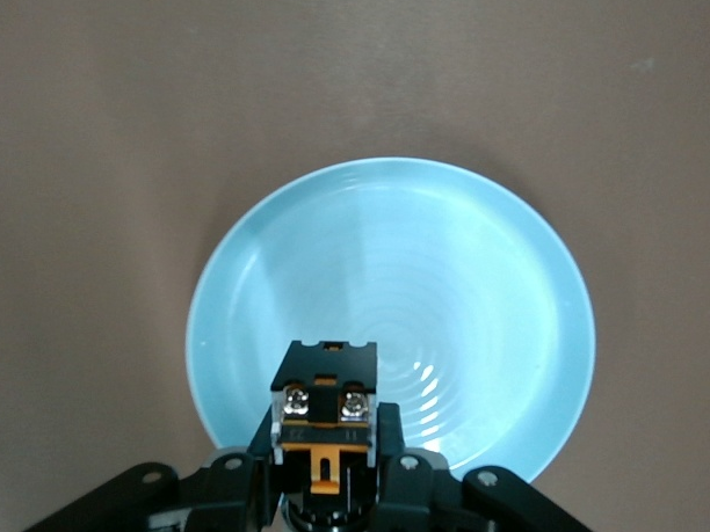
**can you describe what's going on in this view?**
a round, light blue dish sits on a plain brownish surface, with nothing on it. the black gripper with its orange and metal parts comes in from the bottom and covers part of the dish.

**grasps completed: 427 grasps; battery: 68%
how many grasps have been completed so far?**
427 grasps have been completed.

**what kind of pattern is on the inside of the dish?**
it has faint circular ridges, like ripples spreading out from the middle.

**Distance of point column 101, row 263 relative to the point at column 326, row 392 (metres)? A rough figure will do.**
about 0.16 meters

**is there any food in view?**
no, there's no food

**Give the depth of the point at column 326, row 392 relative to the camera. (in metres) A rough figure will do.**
about 0.12 meters

